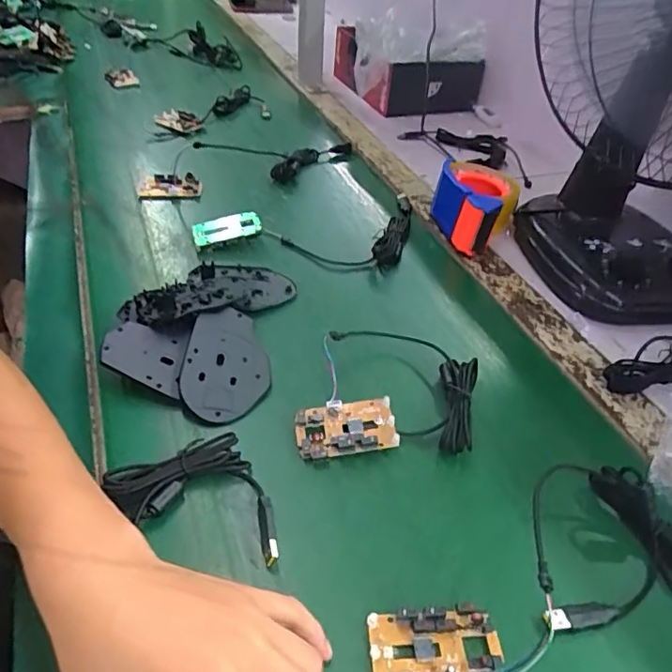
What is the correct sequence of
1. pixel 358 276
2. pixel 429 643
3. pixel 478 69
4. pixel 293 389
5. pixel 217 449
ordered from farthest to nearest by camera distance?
pixel 478 69 → pixel 358 276 → pixel 293 389 → pixel 217 449 → pixel 429 643

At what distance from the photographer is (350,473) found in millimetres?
425

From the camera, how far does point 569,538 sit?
1.311 ft

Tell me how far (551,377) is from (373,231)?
0.30 m

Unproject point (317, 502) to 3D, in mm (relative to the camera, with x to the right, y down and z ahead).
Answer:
(-13, 123, 404)

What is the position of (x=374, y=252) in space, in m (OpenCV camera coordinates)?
(0.044, -0.096, 0.628)

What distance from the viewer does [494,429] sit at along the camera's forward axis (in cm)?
46.8

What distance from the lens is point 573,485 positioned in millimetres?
420

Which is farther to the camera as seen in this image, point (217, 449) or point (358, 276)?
point (358, 276)

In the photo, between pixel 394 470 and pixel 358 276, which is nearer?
pixel 394 470

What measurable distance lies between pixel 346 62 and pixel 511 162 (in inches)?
19.76

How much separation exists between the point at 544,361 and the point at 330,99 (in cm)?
83.2

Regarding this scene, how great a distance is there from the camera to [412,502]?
0.41 meters

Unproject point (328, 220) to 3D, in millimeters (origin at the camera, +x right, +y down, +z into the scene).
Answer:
(-11, -153, 726)

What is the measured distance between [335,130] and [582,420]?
727mm

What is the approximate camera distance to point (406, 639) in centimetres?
33.2

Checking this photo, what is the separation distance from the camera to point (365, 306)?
1.881 ft

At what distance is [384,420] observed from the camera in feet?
1.46

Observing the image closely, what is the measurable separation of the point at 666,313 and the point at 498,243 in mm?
203

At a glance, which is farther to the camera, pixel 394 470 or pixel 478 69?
pixel 478 69

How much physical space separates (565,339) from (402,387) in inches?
7.08

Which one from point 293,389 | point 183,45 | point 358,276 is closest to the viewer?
point 293,389

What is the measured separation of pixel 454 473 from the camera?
1.423 ft
